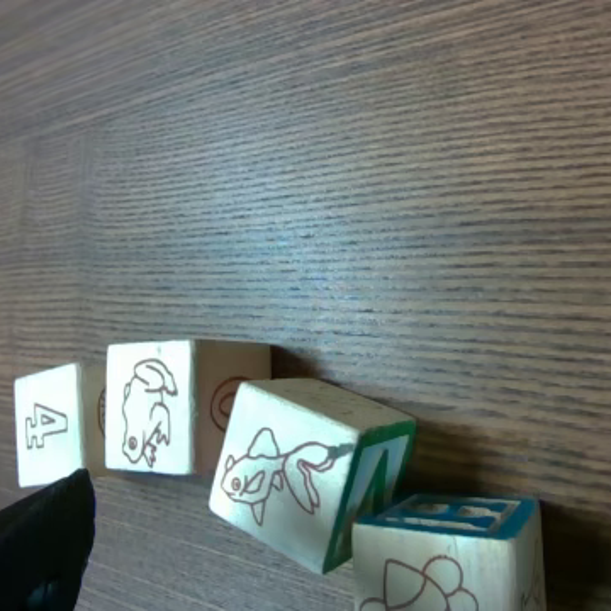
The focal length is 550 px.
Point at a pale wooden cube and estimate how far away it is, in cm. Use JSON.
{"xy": [173, 379], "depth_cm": 12.4}
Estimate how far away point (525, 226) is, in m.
0.120
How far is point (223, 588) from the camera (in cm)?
15.0
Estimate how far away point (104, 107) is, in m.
0.194
